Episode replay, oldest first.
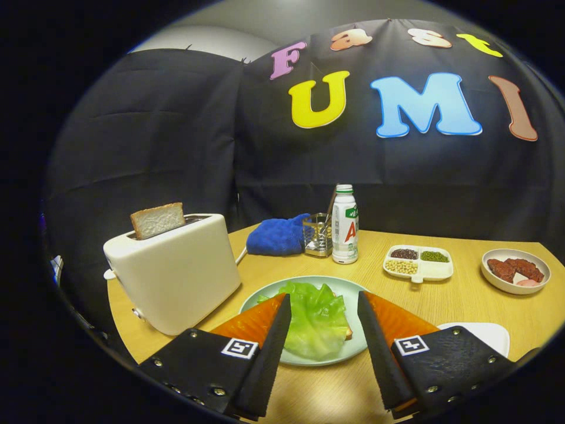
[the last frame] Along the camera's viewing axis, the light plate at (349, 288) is 272 mm out.
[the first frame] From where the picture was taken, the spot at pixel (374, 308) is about 100 mm away.
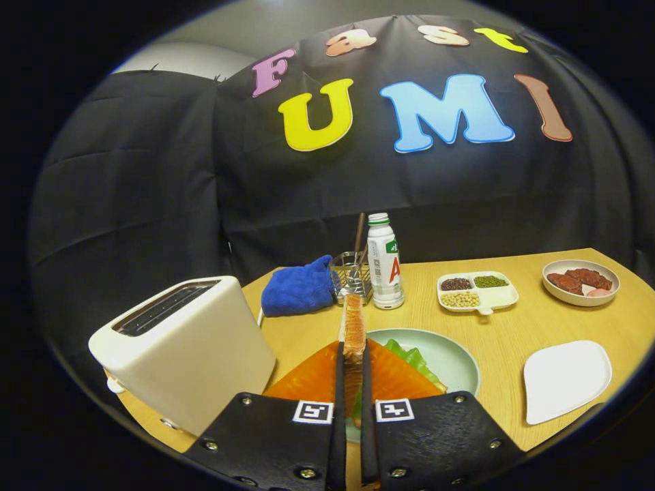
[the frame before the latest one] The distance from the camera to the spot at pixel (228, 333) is 84 mm.
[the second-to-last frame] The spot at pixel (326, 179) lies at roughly 721 mm from the camera.
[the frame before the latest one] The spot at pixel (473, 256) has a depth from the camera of 289 mm.
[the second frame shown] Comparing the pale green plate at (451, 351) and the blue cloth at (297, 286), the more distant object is the blue cloth.
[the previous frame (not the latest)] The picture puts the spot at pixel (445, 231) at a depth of 444 mm.
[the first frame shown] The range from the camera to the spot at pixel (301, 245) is 508 mm.
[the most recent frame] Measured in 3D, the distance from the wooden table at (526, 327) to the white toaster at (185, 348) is 431 mm.
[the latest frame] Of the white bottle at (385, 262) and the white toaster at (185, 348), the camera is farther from the white bottle.
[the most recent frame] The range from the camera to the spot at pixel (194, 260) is 887 mm.
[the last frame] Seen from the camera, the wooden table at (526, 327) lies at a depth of 215 mm.
